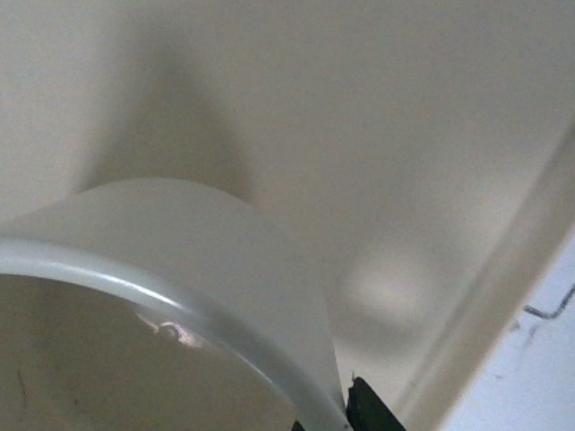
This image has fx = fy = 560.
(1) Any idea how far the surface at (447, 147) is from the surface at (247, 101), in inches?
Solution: ~2.4 inches.
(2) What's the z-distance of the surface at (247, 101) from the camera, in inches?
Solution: ~6.5 inches.
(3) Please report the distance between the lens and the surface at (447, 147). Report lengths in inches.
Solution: ~6.8 inches.
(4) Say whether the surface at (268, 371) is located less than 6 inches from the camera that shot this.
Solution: Yep.
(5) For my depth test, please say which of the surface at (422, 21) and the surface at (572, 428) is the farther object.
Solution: The surface at (572, 428).
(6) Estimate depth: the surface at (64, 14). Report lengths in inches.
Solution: ~6.2 inches.
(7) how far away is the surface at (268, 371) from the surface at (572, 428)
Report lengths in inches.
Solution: ~6.9 inches.
